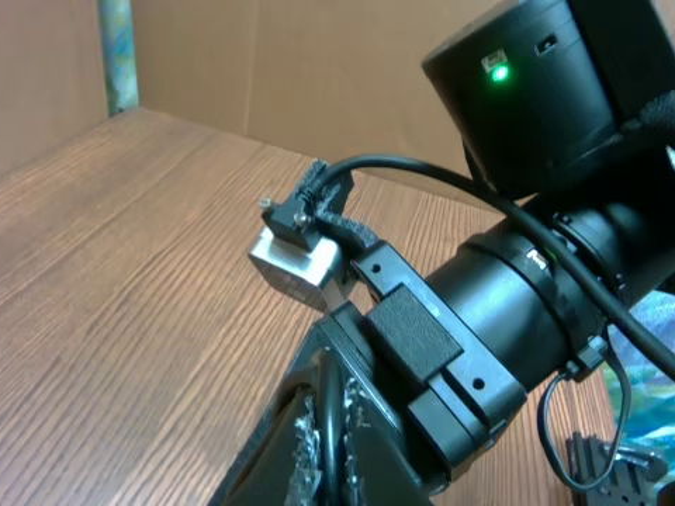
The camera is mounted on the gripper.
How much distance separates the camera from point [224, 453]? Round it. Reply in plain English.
Seen from the camera, point [224, 453] lies at a depth of 15 inches.
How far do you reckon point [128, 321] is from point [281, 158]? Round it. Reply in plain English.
The direct distance between point [128, 321] and point [281, 158] works out to 16 inches.
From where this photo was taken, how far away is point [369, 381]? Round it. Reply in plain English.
Point [369, 381] appears at a camera distance of 6 inches.
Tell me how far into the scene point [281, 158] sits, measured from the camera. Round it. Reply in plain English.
The depth of point [281, 158] is 31 inches.
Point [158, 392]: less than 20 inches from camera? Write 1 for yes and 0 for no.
1
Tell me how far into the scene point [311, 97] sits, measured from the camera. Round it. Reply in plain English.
Point [311, 97] lies at roughly 29 inches from the camera.
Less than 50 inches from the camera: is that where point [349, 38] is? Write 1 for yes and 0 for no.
1
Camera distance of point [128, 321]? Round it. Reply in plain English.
From the viewpoint of this photo, point [128, 321] is 18 inches away.
